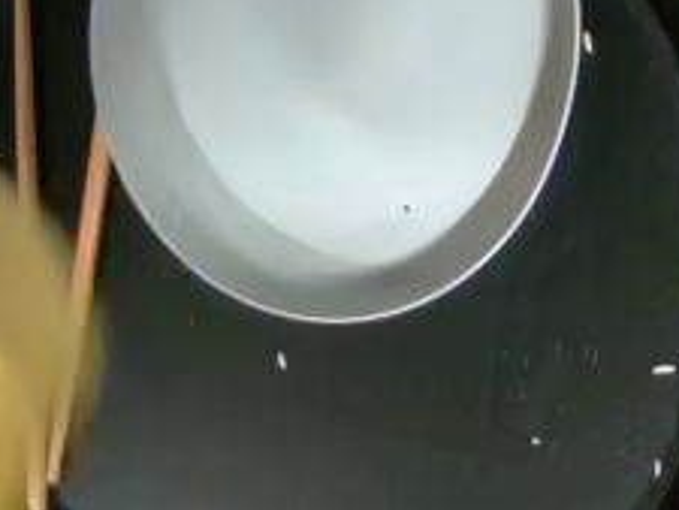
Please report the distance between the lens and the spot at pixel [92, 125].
about 0.408 m

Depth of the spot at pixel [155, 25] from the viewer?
about 0.377 m

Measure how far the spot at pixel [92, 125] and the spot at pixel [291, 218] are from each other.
about 0.099 m

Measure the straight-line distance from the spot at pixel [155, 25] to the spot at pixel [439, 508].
about 0.207 m

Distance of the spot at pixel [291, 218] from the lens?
about 0.366 m

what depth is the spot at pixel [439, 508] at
about 0.353 m

